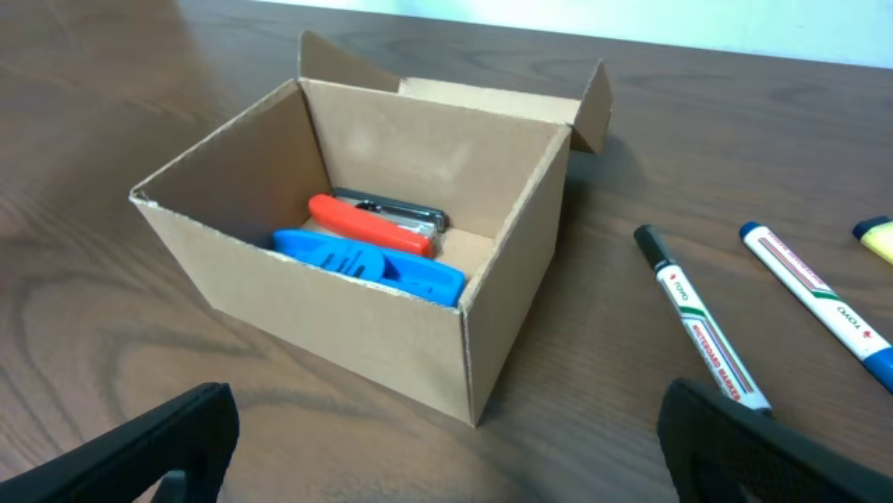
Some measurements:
Query: Right or left: which way to slide the gripper toward the yellow highlighter located at [872, 231]?
Result: right
Query: Specify the displacement of the fingertips to the box located at [454, 147], resolved along the gripper's left-right, up-down and forward-back axes.
Result: right 0.2 in, then up 0.5 in, then forward 8.2 in
Query: Tell me whether the jaws would still fall short of the yellow highlighter located at [872, 231] once pushed 4 in along their axis.
Result: yes
